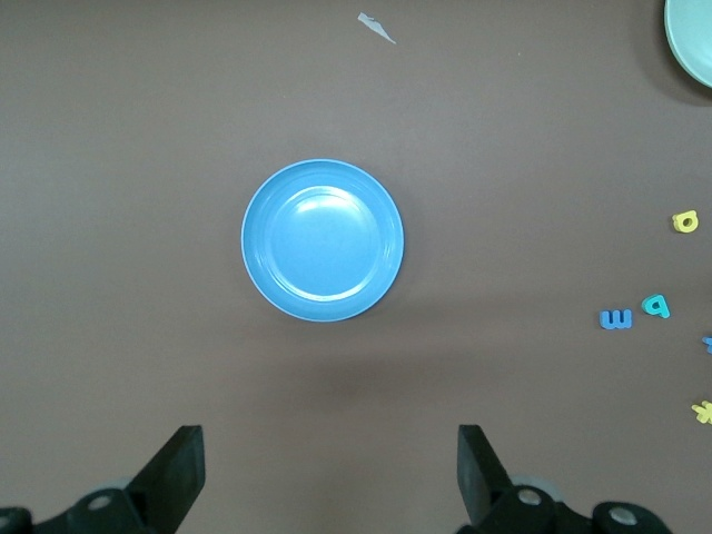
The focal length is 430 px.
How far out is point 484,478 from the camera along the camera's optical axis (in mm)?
116

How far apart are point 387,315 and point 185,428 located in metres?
0.422

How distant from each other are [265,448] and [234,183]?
0.357m

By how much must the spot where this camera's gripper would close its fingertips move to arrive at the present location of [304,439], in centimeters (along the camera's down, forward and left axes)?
(16.5, 41.7, 6.4)

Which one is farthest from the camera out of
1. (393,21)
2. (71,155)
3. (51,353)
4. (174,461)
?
(51,353)

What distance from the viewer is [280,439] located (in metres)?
0.583

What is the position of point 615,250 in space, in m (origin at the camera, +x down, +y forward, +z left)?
(-0.026, 0.535, -0.320)

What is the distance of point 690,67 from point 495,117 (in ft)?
0.719

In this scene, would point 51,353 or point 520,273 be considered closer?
point 520,273

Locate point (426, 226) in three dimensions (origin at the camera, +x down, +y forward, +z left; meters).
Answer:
(-0.057, 0.539, -0.084)

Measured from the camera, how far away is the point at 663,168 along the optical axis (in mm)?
520

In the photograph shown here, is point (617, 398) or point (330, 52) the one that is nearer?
point (330, 52)

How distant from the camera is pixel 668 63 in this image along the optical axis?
1.656ft

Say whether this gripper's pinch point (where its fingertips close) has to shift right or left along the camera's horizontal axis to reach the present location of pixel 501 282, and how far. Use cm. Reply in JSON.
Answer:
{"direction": "right", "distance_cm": 19.0}

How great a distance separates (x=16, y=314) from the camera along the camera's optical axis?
57.4 centimetres

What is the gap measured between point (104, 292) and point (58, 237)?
91mm

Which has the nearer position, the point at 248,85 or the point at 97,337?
the point at 248,85

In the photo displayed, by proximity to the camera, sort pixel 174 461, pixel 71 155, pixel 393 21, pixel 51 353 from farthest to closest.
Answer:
pixel 51 353
pixel 71 155
pixel 393 21
pixel 174 461

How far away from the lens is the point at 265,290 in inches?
21.10

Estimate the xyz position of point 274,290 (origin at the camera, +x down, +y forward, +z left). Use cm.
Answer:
(2.4, 54.0, 10.7)

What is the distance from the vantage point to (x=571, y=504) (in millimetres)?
581

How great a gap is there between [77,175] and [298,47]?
32.5 centimetres

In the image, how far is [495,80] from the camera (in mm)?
514

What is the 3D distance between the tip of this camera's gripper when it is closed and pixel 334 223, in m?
0.394

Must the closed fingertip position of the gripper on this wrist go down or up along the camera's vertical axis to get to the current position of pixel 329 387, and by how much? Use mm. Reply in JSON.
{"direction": "down", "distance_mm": 91}

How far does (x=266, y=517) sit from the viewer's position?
1.966ft

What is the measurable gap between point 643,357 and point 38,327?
800mm
